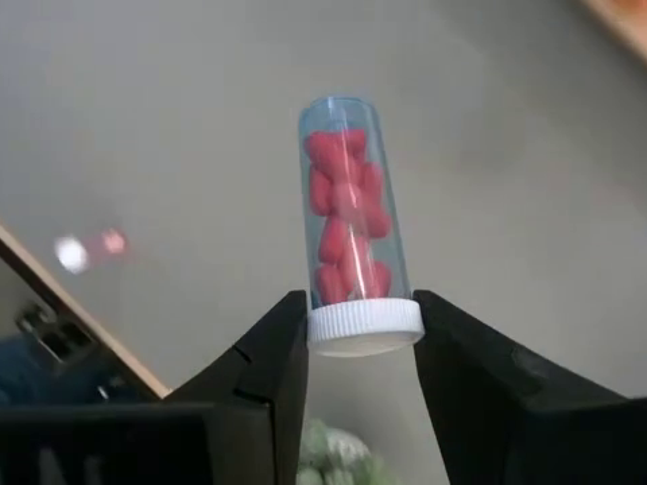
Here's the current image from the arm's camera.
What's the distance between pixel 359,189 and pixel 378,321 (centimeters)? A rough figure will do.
They're about 3 cm apart.

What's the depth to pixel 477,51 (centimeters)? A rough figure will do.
31 cm or so.

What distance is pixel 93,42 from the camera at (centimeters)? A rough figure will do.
Depth: 41 cm.

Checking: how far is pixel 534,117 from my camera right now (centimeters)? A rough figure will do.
I'd say 31 cm.

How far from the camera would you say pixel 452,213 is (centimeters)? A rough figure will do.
Roughly 35 cm.

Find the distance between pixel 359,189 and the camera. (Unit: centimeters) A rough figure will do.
The depth is 10 cm.

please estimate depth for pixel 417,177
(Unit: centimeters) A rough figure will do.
That's 35 cm.

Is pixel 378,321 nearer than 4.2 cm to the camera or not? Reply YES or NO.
NO

